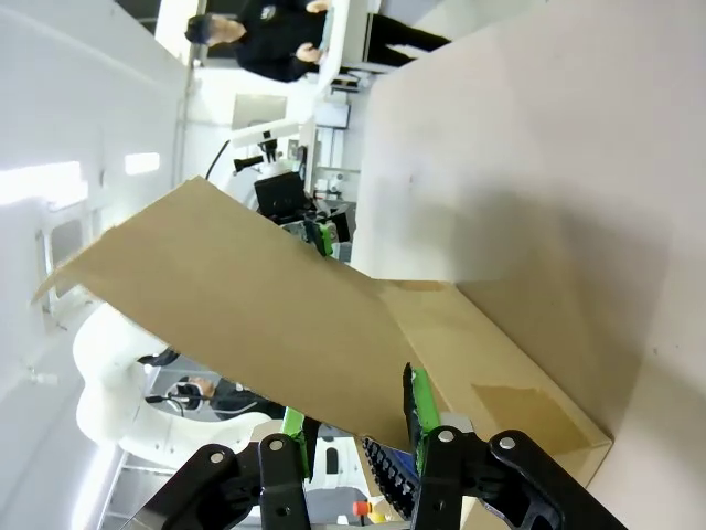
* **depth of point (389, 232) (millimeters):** 625
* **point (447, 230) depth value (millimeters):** 417
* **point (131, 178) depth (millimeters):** 3552
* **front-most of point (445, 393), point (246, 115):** point (445, 393)
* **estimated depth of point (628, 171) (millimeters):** 179
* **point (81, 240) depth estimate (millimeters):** 2596
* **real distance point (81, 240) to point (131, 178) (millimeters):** 1195
